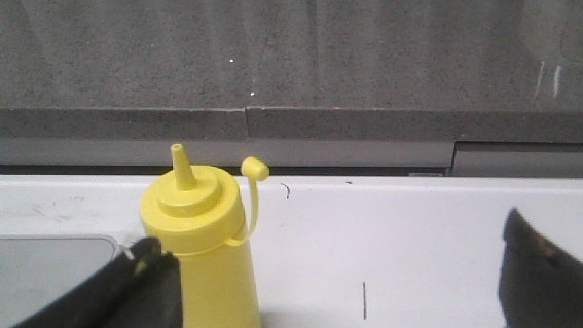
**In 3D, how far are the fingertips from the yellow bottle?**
approximately 0.195 m

